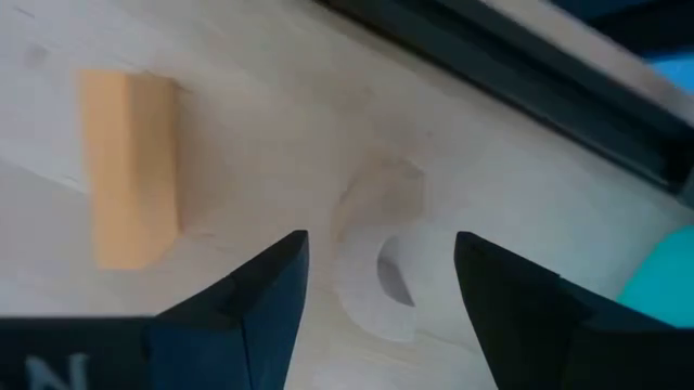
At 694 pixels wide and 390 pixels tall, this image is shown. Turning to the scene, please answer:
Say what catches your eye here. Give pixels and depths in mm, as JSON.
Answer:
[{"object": "orange block", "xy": [129, 168], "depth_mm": 100}, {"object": "pale arch-shaped block", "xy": [386, 270], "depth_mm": 148}]

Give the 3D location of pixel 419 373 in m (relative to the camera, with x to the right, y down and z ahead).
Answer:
(0.036, 0.086, 0.167)

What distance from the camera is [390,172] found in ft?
0.458

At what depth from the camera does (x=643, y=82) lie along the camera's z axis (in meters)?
0.119

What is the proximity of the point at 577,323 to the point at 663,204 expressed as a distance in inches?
5.63

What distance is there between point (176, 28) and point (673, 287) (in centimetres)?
21.7

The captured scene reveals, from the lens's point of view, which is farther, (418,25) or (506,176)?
(506,176)

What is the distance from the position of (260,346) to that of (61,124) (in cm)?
11.7

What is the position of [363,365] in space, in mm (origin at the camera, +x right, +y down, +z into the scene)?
(9, 80, 163)

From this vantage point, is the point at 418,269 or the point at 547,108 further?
the point at 418,269

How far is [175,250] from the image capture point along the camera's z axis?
14.2 centimetres

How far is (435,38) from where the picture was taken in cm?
11.5

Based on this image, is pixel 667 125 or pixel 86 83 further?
pixel 667 125

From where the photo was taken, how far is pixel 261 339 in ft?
0.231

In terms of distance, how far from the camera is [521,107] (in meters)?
0.130

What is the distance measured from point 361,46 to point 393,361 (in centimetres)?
13.8

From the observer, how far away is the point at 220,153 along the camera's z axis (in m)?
0.133

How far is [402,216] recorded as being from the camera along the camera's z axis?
143 millimetres
